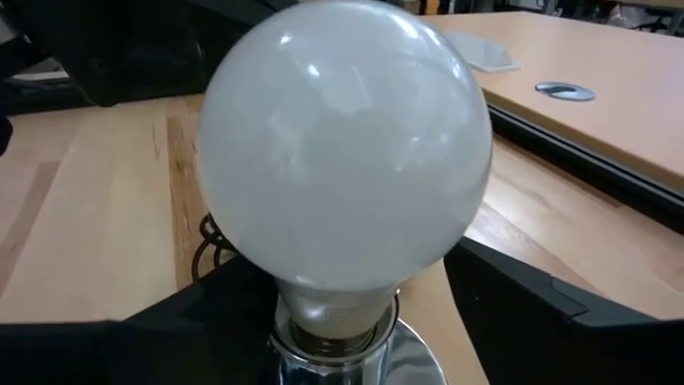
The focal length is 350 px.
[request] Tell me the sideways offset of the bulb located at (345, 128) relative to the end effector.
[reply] 1.0 centimetres to the left.
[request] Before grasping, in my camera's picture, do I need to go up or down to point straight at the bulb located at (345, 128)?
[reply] Up.
